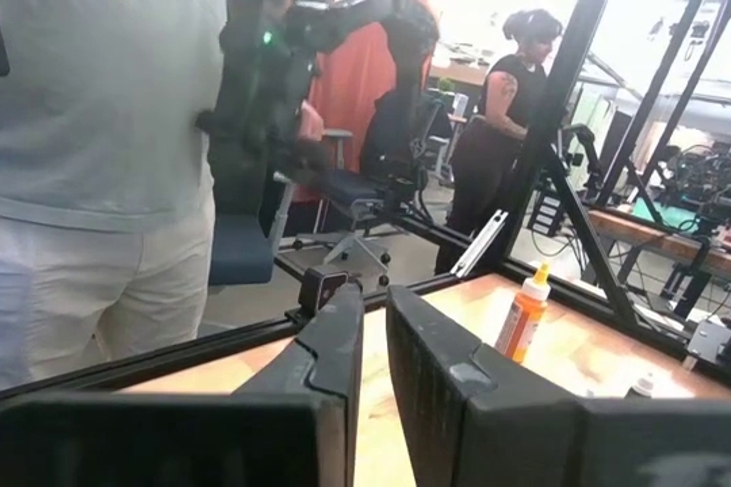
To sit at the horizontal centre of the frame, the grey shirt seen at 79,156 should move right.
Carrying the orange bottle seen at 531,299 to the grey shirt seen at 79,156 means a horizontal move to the left in the frame.
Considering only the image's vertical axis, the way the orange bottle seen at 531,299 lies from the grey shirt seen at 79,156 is down.
